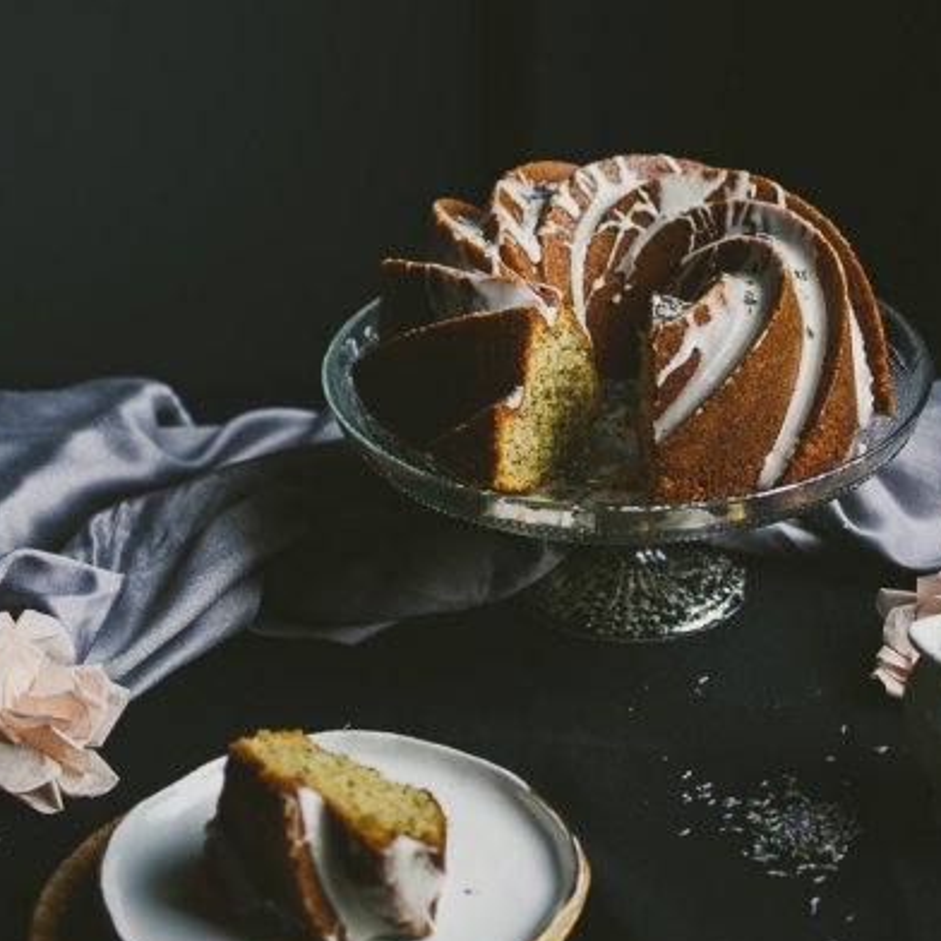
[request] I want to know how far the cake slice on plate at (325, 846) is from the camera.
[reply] 101.3 centimeters.
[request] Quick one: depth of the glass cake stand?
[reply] 115.4 centimeters.
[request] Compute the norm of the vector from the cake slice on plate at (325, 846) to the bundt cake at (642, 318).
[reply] 37.2 centimeters.
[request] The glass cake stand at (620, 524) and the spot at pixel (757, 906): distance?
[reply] 17.8 centimeters.
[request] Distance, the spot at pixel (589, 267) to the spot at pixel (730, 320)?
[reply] 11.1 centimeters.
